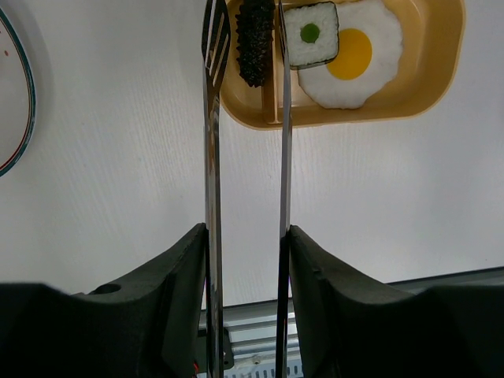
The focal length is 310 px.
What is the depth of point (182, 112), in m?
0.276
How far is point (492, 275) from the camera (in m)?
0.393
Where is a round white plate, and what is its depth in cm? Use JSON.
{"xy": [16, 80], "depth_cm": 24.4}
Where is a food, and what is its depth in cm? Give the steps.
Pixel: (310, 24)
Opposite edges: (286, 38), (337, 32)
Size in pixels = √((337 − 286)² + (38 − 32)²) = 51 px
Physical size ≈ 3.8 cm
Distance = focal length × physical size ÷ size in pixels = 310 × 3.8 ÷ 51 = 23.1 cm
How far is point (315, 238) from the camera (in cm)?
34.4
